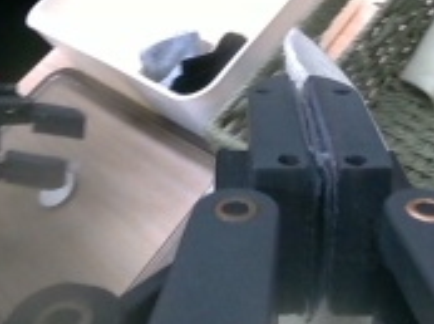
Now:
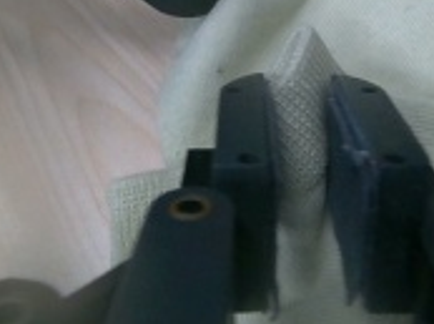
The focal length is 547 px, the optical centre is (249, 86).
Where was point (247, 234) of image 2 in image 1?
on the gripper
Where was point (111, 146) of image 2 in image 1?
out of view
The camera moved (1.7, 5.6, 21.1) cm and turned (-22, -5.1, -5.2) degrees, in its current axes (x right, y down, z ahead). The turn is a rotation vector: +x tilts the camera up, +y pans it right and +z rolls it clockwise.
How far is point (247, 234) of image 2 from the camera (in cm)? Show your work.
Match in image 1: it moves with the camera, so can't triangulate
Depth ≈ 7.0 cm
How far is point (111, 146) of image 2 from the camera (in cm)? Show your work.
Match in image 1: out of view, so can't triangulate
Depth ≈ 14.4 cm
